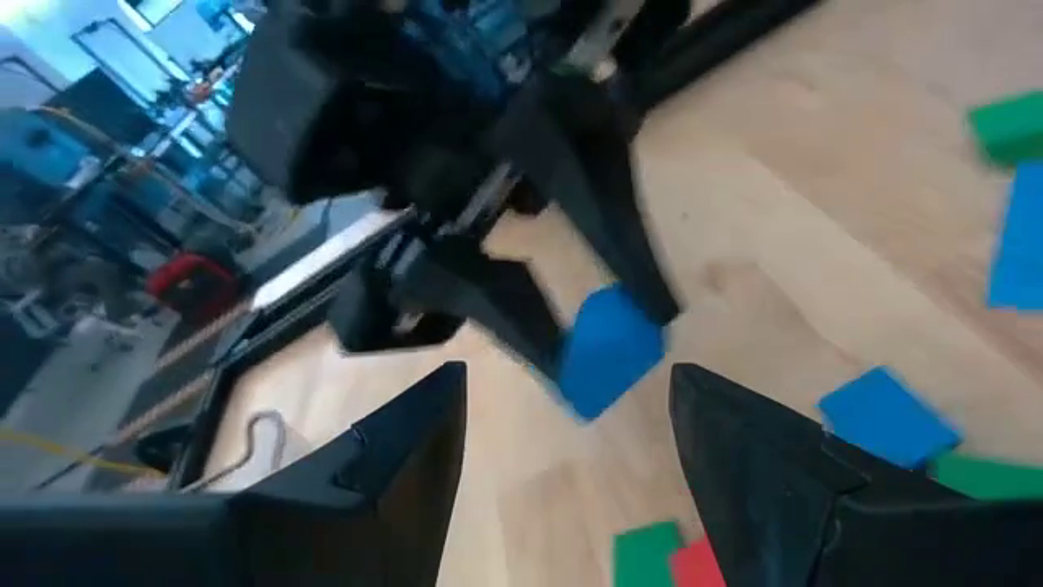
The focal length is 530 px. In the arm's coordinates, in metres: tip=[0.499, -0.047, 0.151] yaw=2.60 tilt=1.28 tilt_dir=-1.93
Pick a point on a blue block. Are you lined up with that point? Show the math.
Blue block: pixel (877, 416)
Going straight down, the gripper lands: below the picture
Error right in the picture ≈ 0.065 m
Error up in the picture ≈ 0.052 m
Picture right, in the arm's axes = (cos(yaw), sin(yaw)) = (cos(2.60), sin(2.60)) = (-0.857, 0.516)
Picture up, in the arm's axes = (-sin(yaw), cos(yaw)) = (-0.516, -0.857)
Move = error right × picture right + error up × picture up = 0.065 × (-0.857, 0.516) + 0.052 × (-0.516, -0.857) = (-0.083, -0.011) m
Goal = tip + move = (0.499, -0.047) + (-0.083, -0.011) = (0.416, -0.058) m
Distance to move = √((-0.083)² + (-0.011)²) = 0.084 m
Lined up (within 0.02 m)? 0.084 ≥ 0.02, so no
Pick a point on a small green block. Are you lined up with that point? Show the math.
Small green block: pixel (986, 480)
Going straight down, the gripper lands: below the picture
Error right in the picture ≈ 0.081 m
Error up in the picture ≈ 0.020 m
Picture right, in the arm's axes = (cos(yaw), sin(yaw)) = (cos(2.60), sin(2.60)) = (-0.857, 0.516)
Picture up, in the arm's axes = (-sin(yaw), cos(yaw)) = (-0.516, -0.857)
Move = error right × picture right + error up × picture up = 0.081 × (-0.857, 0.516) + 0.020 × (-0.516, -0.857) = (-0.080, 0.025) m
Goal = tip + move = (0.499, -0.047) + (-0.080, 0.025) = (0.419, -0.022) m
Distance to move = √((-0.080)² + 0.025²) = 0.084 m
Lined up (within 0.02 m)? 0.084 ≥ 0.02, so no
